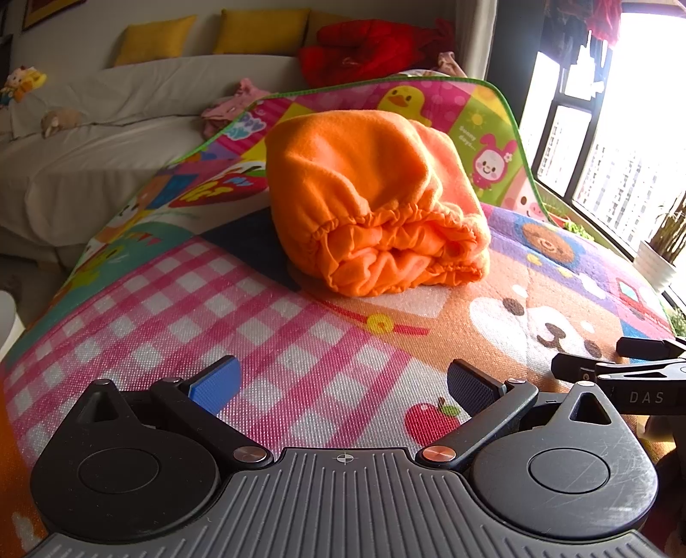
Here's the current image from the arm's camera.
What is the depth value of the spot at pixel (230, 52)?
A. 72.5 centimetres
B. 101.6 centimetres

B

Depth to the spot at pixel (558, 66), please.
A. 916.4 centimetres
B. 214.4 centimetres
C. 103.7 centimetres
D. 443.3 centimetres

B

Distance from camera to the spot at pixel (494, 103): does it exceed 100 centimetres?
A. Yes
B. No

B

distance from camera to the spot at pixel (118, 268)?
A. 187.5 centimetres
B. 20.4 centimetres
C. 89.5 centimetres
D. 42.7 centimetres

B

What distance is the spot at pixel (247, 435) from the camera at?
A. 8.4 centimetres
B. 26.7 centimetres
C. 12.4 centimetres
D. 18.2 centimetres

C

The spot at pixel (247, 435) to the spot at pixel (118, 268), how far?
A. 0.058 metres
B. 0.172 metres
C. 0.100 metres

B

